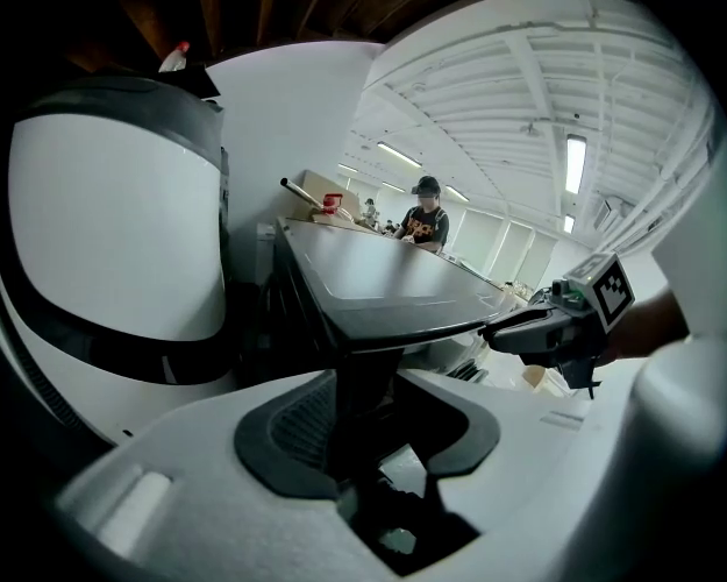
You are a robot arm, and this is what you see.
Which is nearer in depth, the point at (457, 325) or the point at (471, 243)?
the point at (457, 325)

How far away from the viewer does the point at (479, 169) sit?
9.6 ft

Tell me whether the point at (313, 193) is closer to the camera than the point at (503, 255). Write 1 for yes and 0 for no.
1

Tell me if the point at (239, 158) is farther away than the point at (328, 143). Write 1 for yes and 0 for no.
0

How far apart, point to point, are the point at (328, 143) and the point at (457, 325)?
5.5 ft

